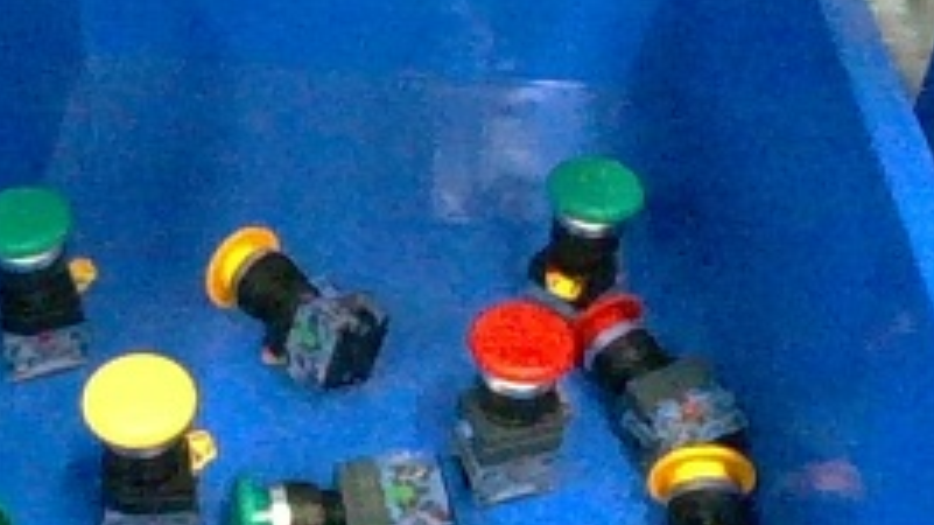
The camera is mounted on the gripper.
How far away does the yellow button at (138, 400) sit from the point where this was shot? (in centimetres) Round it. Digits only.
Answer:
49
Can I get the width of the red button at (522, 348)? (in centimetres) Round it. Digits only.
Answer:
4
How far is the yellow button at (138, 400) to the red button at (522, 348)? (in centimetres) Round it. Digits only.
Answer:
14
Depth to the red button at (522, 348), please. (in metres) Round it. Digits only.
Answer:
0.52
